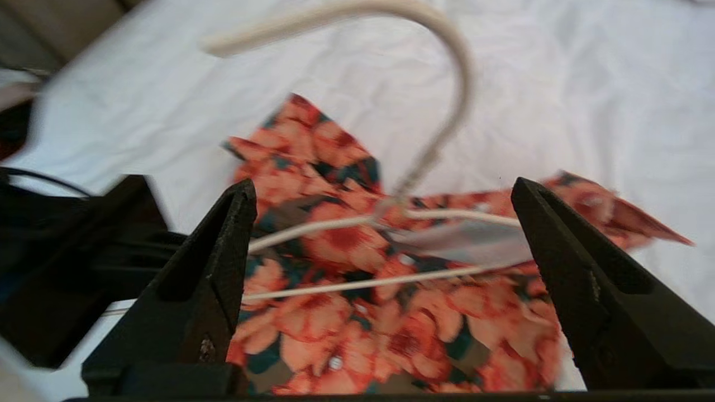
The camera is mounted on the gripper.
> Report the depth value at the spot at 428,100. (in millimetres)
550 millimetres
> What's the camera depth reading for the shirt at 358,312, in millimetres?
438 millimetres
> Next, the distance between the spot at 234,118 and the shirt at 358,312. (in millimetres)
343 millimetres
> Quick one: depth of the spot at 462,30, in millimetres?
618 millimetres
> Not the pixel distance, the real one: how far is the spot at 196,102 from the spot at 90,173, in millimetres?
183 millimetres
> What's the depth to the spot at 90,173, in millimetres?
517 millimetres
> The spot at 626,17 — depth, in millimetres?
609 millimetres
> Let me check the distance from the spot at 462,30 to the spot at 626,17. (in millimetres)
281 millimetres
